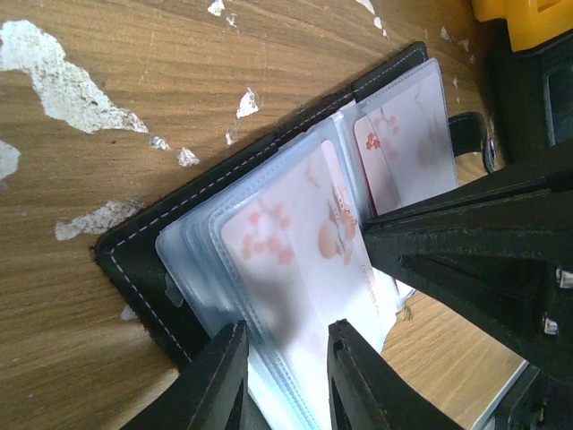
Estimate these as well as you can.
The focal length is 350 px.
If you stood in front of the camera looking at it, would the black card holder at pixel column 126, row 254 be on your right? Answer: yes
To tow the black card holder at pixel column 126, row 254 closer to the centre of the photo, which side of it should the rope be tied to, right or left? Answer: right
